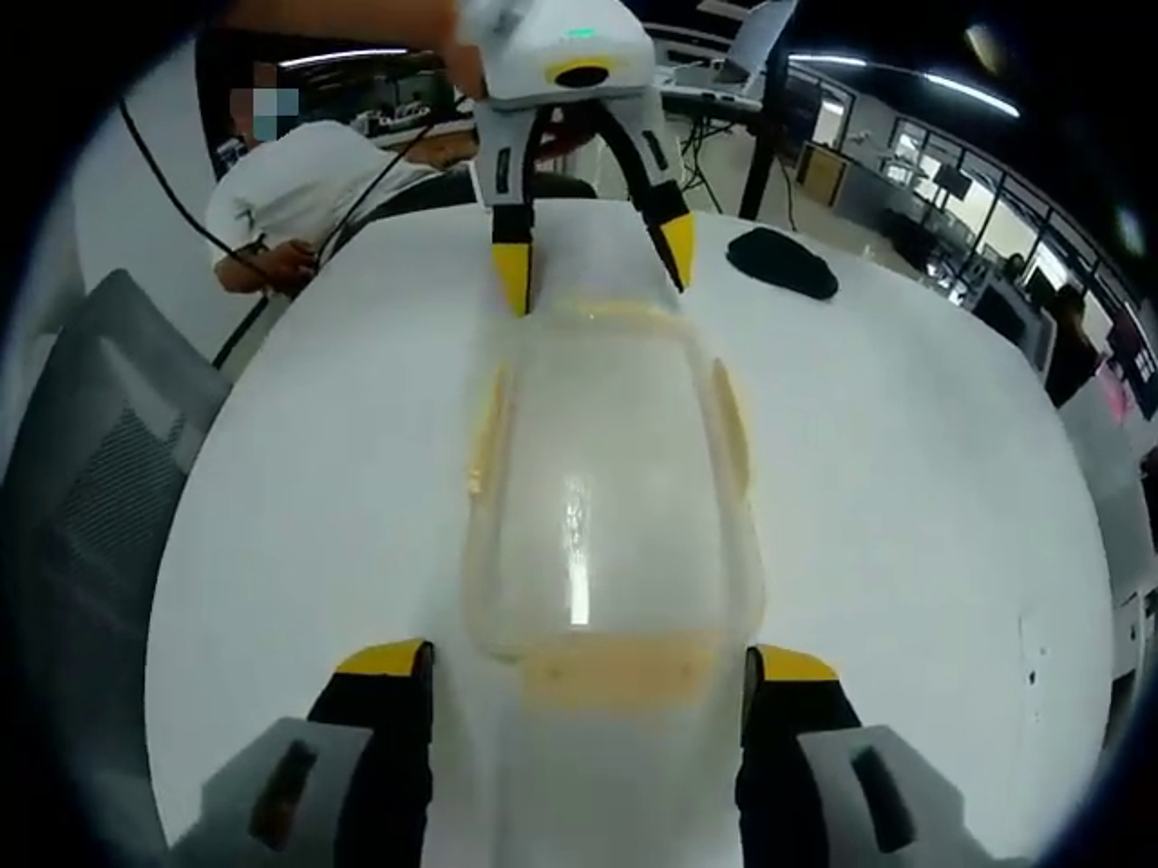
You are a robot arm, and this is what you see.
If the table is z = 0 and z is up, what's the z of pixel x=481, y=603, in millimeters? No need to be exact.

Measured up from the table, pixel x=481, y=603 is at 0 mm.

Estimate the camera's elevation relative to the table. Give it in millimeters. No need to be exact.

The camera is 139 mm above the table.

